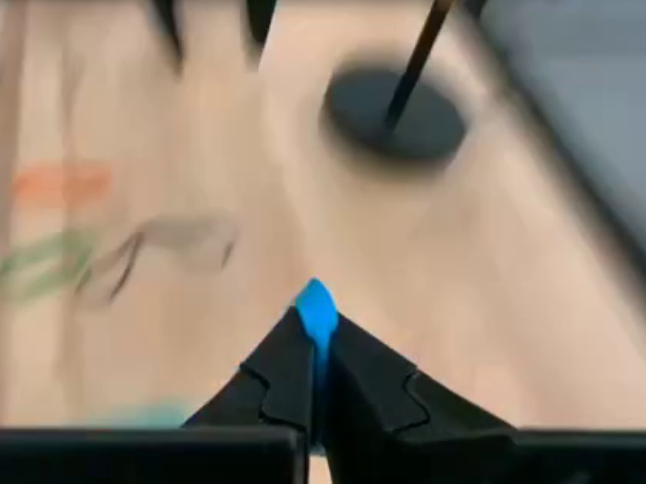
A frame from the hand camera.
farthest of pixel (x=146, y=358) and pixel (x=365, y=206): Pixel (x=365, y=206)
farthest of pixel (x=133, y=25) and pixel (x=79, y=372): Pixel (x=133, y=25)
farthest of pixel (x=640, y=383) and pixel (x=631, y=17): Pixel (x=631, y=17)
camera-to-pixel (x=349, y=271) distance: 429 millimetres
dist pixel (x=133, y=25) to pixel (x=631, y=17): 2932 millimetres
Distance (pixel (x=640, y=383), pixel (x=79, y=372)): 440 millimetres
